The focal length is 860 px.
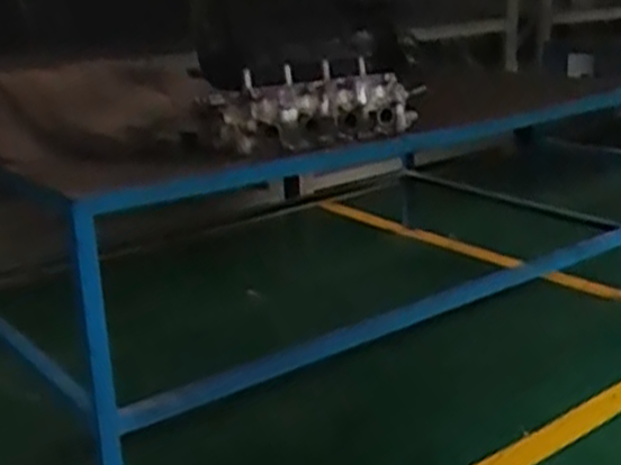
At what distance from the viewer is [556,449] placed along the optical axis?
6.088ft

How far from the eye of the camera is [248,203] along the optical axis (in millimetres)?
2772

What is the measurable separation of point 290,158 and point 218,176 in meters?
0.160

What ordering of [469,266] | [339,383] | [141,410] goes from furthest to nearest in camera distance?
[469,266], [339,383], [141,410]

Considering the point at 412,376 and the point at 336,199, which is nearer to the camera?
the point at 412,376

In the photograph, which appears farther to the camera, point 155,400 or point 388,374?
point 388,374

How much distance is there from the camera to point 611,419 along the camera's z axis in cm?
194.3

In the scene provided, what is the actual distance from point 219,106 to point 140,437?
2.125 ft

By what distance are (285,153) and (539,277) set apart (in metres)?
0.899

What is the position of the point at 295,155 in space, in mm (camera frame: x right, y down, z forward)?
(-29, -148, 1652)

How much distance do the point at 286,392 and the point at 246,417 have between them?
0.098 metres

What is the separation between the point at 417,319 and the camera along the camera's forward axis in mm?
1952

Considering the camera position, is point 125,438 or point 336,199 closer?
point 125,438

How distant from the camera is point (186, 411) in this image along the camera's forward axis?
1661 mm

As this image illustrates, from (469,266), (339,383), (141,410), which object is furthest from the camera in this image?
(469,266)

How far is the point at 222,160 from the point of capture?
158.1 centimetres

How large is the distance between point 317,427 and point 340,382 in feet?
0.345

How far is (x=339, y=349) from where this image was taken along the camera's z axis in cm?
184.7

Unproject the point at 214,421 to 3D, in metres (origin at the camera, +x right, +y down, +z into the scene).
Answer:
(-0.188, 0.371, 1.690)

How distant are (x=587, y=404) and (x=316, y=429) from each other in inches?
26.38

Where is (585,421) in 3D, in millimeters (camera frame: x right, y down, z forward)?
(626, 432, 1929)

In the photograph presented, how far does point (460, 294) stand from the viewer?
207.2cm

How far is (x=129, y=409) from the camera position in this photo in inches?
63.73
